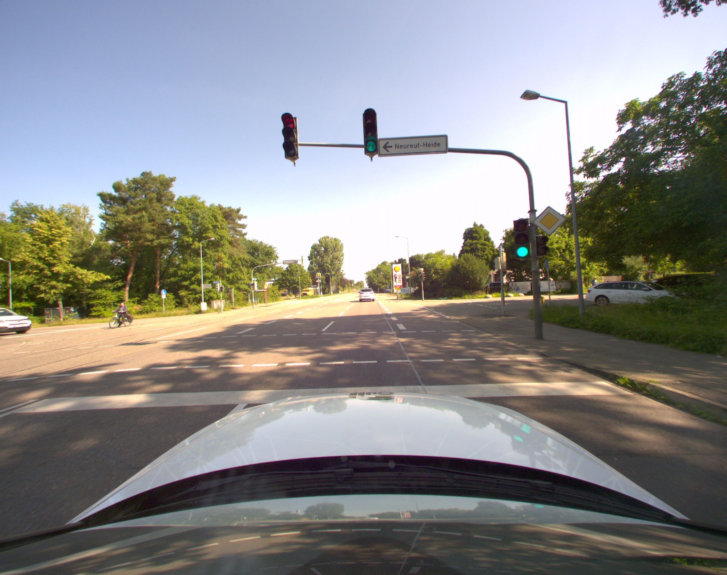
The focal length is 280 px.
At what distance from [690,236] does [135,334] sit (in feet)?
84.1

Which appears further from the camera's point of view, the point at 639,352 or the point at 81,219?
the point at 81,219

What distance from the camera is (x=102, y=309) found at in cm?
3268

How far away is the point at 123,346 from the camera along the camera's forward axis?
961cm

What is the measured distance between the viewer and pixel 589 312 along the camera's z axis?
32.0ft

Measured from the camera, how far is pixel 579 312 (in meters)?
10.1

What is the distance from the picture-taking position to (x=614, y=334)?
810 centimetres

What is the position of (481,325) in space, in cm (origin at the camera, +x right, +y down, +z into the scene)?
(475, 148, 1097)

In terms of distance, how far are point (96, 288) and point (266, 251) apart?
32606mm

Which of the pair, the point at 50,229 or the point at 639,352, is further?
the point at 50,229

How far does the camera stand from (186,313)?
1226 inches

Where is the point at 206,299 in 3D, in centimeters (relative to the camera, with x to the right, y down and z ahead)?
(-1989, 153, 3533)

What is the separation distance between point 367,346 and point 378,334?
192 cm

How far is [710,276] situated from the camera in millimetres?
10023

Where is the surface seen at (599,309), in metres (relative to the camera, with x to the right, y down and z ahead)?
(9.39, 0.87, 10.81)

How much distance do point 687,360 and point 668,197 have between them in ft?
34.1

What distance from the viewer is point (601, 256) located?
16693 mm

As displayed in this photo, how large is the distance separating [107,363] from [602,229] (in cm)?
2739

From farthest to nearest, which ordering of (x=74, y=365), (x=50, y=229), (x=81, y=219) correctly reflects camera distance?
1. (x=81, y=219)
2. (x=50, y=229)
3. (x=74, y=365)

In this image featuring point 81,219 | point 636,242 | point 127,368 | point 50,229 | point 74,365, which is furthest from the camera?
point 81,219

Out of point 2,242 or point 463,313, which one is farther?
point 2,242

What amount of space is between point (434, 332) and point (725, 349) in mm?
6301

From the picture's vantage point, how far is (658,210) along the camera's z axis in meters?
11.3
